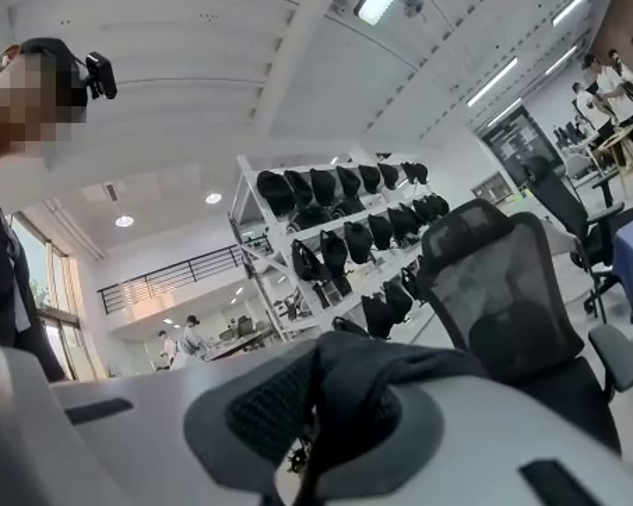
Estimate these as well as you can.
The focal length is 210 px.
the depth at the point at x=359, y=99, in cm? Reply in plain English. The depth of the point at x=359, y=99 is 237.8 cm.
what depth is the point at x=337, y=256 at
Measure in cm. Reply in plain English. The point at x=337, y=256 appears at a camera distance of 109.7 cm.
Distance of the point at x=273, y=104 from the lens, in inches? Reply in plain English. From the lens, the point at x=273, y=104 is about 66.4 in away.
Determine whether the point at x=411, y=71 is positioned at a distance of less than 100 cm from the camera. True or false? False
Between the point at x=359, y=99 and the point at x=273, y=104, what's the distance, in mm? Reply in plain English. The direct distance between the point at x=359, y=99 and the point at x=273, y=104 works out to 1369 mm.
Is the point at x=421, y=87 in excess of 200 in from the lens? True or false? False
